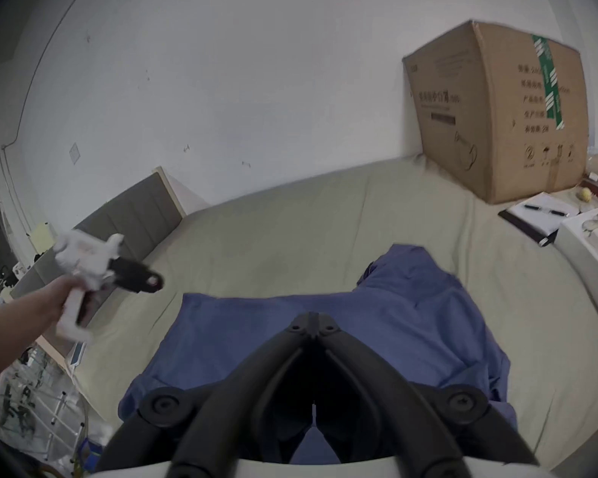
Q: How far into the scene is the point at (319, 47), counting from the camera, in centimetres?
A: 72.0 centimetres
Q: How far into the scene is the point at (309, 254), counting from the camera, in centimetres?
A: 52.7 centimetres
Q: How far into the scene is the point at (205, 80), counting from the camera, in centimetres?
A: 85.3 centimetres
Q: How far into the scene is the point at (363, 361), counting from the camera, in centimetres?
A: 6.7 centimetres
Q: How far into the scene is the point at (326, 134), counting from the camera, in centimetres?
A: 96.2 centimetres
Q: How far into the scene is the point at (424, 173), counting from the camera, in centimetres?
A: 70.1 centimetres
